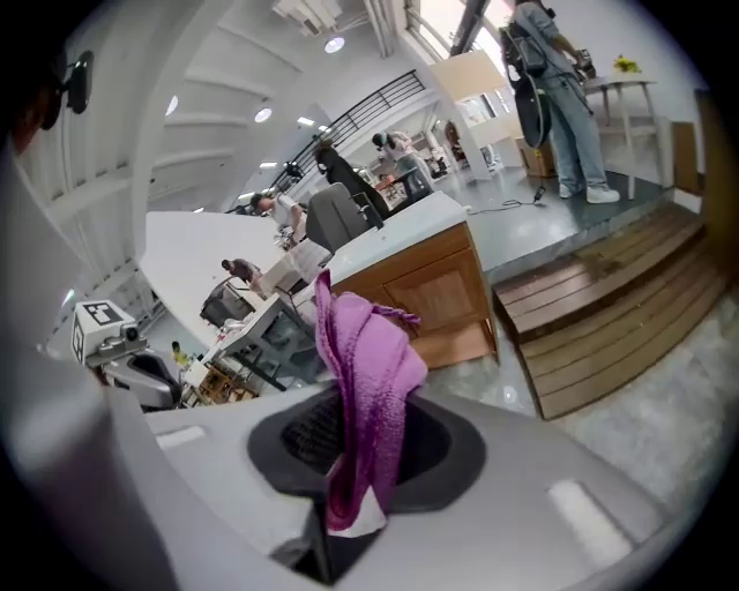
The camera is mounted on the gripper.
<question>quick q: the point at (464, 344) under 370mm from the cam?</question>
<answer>No.</answer>
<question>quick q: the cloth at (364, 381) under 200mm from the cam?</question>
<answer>Yes.</answer>
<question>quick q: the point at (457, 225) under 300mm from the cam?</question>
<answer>No.</answer>
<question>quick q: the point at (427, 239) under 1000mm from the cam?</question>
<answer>Yes.</answer>
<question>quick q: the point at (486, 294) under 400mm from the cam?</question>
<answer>No.</answer>
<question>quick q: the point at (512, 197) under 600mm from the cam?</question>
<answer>No.</answer>
